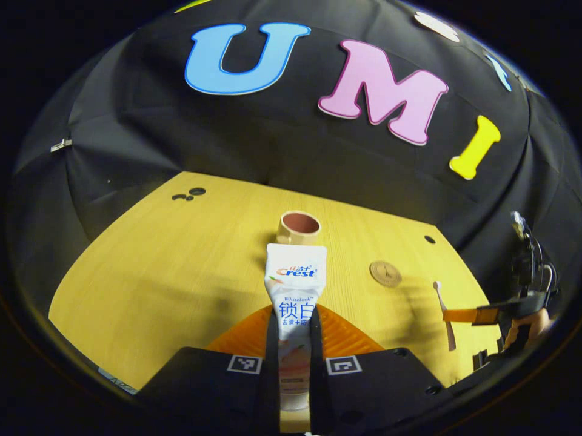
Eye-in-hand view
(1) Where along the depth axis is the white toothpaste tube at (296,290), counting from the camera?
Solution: Estimated at 126 millimetres.
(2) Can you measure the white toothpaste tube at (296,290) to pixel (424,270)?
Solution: roughly 496 millimetres
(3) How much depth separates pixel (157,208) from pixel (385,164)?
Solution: Just about 107 millimetres.
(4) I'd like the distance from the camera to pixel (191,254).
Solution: Close to 333 millimetres.
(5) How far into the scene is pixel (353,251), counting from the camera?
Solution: It's about 451 millimetres away.
